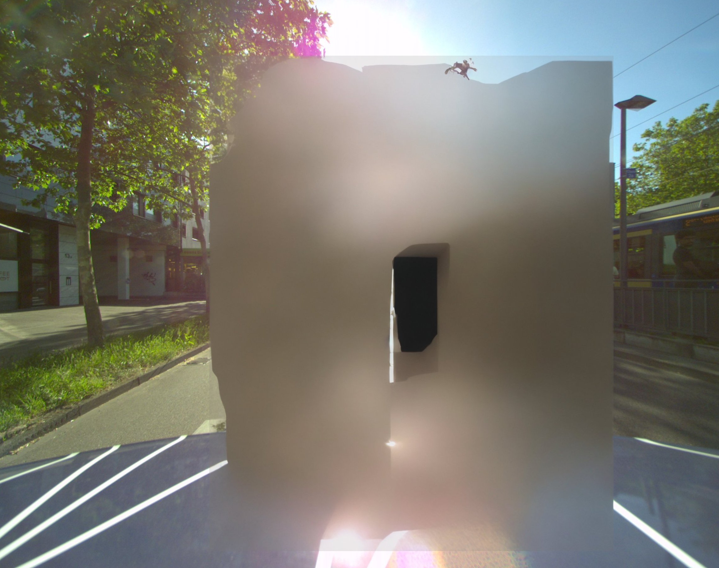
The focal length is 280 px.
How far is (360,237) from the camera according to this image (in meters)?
55.1

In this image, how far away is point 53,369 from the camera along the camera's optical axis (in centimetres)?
447

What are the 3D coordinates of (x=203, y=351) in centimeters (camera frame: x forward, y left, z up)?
(656, 362, -155)

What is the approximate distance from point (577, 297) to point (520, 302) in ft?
7.02

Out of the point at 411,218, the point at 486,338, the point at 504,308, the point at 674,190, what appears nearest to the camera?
the point at 486,338

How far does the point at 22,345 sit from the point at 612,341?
13415mm

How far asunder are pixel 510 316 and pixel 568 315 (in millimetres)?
2089

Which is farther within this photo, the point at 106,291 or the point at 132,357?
the point at 106,291

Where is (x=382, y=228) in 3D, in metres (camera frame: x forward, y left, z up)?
(24.25, -1.95, 4.71)

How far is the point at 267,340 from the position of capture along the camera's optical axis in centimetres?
805

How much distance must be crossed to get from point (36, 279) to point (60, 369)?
642 inches

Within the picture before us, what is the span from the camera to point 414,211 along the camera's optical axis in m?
20.1

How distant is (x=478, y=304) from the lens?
11136 mm

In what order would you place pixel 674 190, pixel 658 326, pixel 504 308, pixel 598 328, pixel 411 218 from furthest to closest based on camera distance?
pixel 674 190 > pixel 411 218 > pixel 504 308 > pixel 598 328 > pixel 658 326

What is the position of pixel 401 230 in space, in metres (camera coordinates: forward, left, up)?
(25.62, -3.78, 4.79)

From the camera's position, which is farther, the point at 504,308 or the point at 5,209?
the point at 5,209

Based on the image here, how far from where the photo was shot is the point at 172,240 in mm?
22257

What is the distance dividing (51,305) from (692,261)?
23006 millimetres

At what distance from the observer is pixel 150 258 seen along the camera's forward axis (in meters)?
22.8

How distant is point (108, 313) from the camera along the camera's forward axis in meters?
12.9

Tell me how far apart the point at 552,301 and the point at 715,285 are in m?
3.00

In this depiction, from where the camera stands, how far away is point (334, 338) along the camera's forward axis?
8070 millimetres

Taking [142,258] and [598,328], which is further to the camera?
[142,258]
